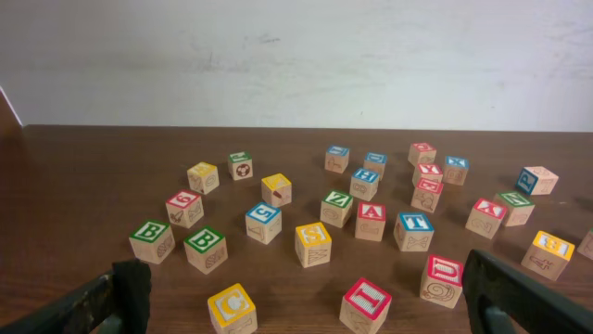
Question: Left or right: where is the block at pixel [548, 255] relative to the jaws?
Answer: The answer is right.

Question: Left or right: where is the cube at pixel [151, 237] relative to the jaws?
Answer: The answer is left.

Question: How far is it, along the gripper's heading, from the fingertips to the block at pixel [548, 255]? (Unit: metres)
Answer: The block at pixel [548, 255]: 0.158 metres.

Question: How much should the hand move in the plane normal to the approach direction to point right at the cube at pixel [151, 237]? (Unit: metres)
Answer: The sideways and vertical offset from the gripper's axis to the cube at pixel [151, 237] is 0.147 metres left and 0.124 metres down.

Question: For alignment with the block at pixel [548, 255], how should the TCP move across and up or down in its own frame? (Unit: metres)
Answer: Move the gripper 0.251 metres right and 0.136 metres down.

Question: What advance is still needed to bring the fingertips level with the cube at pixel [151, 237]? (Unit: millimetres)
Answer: About 169 millimetres.

